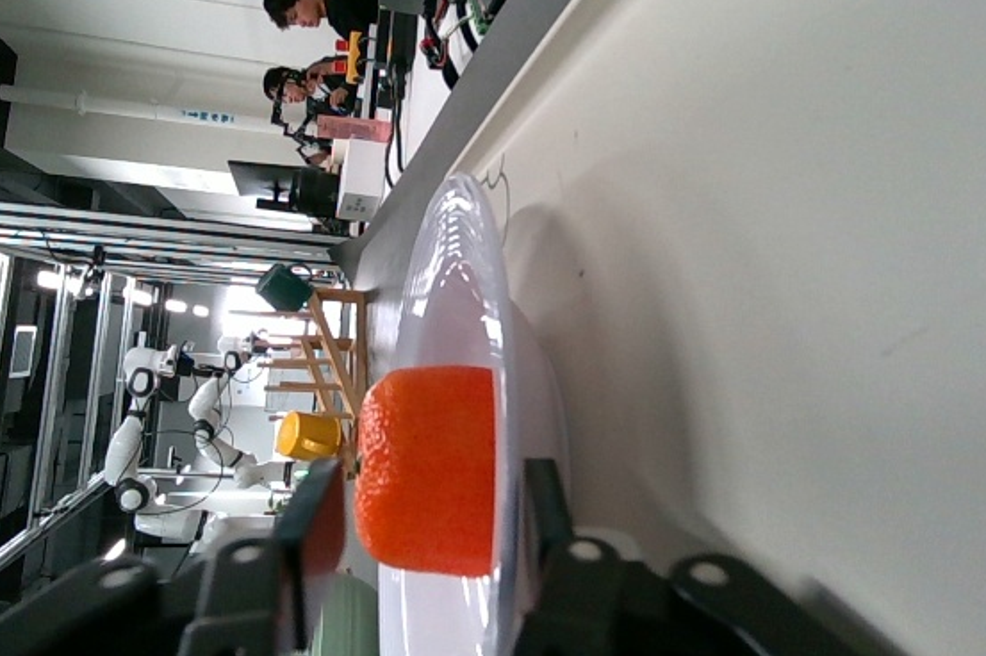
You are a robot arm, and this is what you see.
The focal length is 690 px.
the orange vs the plate, which is further away the plate
How long is the yellow cup please? 8.9 centimeters
The yellow cup at pixel (307, 437) is how far from the plate at pixel (446, 624)? 72.5 centimeters
How wide do my fingers need to spread to hold the yellow cup? 6.2 centimeters
